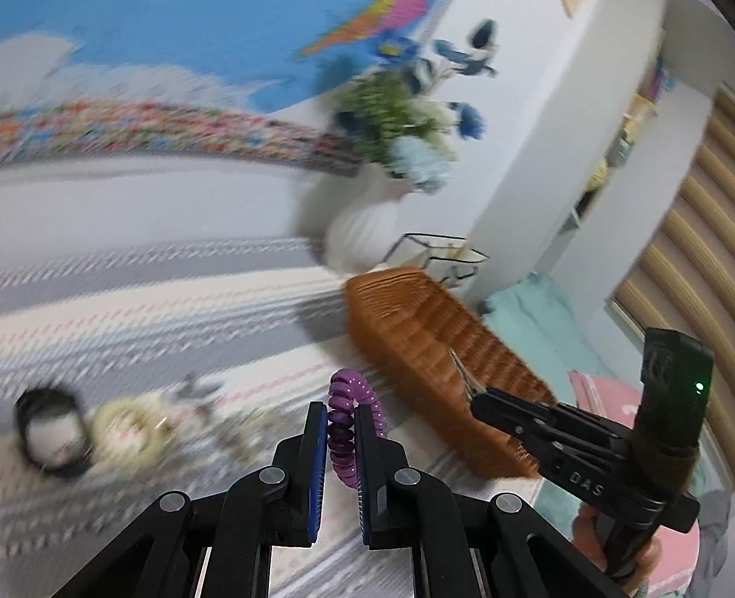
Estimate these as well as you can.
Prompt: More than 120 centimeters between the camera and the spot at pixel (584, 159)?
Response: no

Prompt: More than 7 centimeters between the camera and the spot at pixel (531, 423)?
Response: yes

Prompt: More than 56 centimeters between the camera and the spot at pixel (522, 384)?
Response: no

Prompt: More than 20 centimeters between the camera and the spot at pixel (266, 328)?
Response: yes

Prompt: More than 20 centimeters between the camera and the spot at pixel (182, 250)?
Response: yes

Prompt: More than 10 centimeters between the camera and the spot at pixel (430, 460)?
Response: yes

